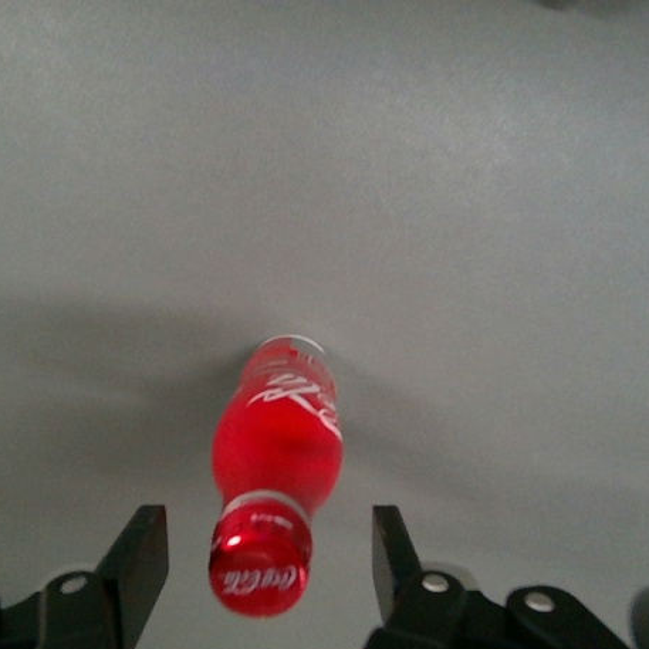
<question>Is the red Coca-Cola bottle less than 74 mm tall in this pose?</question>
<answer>No.</answer>
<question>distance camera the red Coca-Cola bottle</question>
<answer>187 mm.</answer>
